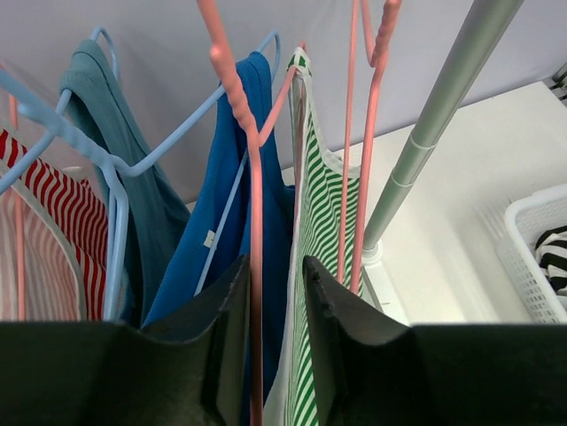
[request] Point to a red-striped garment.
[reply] (62, 204)
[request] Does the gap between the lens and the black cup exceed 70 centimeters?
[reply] This image doesn't seem to have a black cup in it.
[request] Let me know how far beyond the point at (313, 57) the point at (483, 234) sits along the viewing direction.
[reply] 15.4 centimeters.
